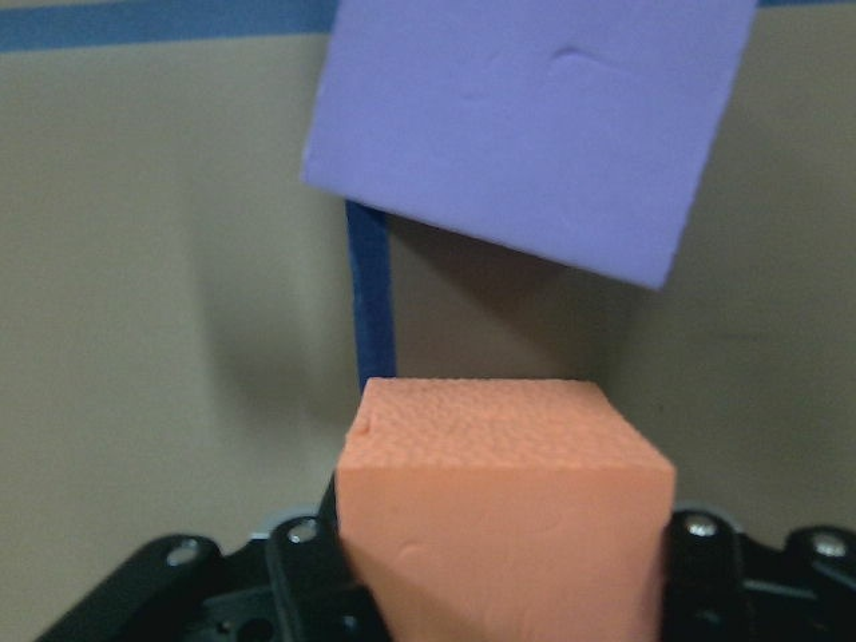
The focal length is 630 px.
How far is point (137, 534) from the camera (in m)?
0.174
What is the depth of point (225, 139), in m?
0.158
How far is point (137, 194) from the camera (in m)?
0.160
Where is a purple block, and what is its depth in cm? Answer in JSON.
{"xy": [545, 127], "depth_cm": 9.4}
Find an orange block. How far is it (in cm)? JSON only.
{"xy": [506, 507], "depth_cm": 10.4}
